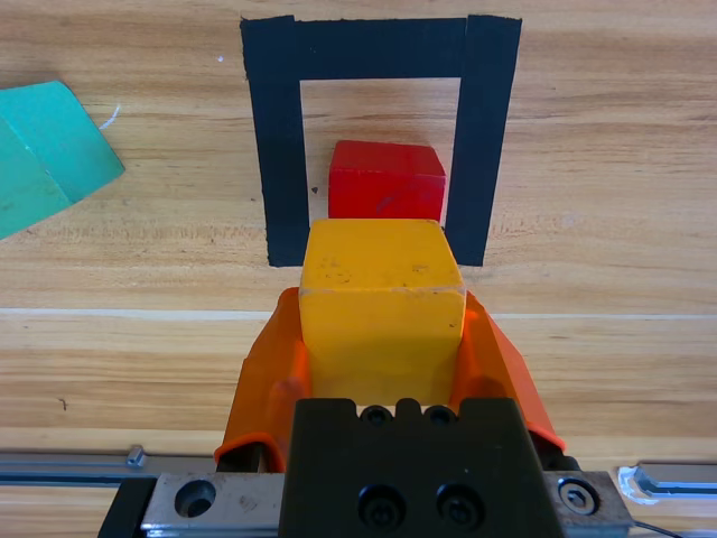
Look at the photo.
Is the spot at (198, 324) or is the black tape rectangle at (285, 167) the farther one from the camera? I think the spot at (198, 324).
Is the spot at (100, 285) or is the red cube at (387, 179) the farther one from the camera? I think the spot at (100, 285).
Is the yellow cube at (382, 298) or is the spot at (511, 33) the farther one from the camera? I think the spot at (511, 33).
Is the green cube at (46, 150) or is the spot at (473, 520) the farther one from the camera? I think the green cube at (46, 150).
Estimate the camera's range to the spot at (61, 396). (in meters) Estimated at 0.261 m.
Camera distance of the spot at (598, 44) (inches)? It's 6.3 in away.
